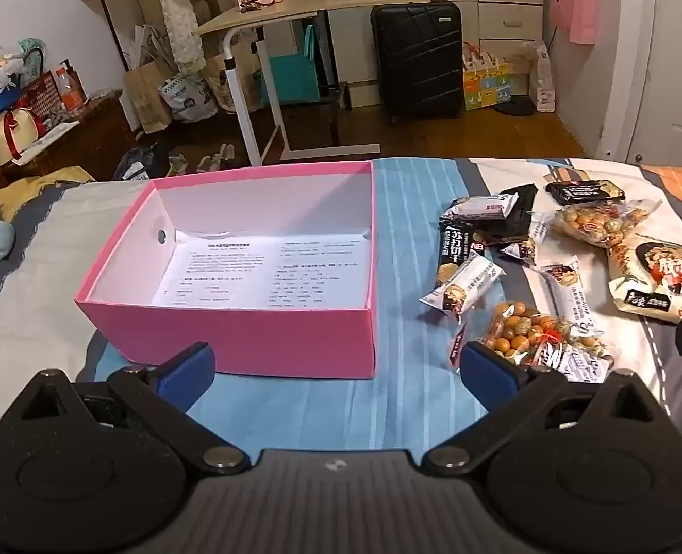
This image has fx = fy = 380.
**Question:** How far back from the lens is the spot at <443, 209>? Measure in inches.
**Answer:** ~20.0 inches

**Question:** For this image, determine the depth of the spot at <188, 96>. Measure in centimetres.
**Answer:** ~145.3 centimetres

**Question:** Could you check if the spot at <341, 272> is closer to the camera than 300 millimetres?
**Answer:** no

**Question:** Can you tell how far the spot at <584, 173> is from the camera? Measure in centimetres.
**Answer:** ~52.2 centimetres

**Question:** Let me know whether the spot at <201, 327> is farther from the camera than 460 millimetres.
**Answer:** no

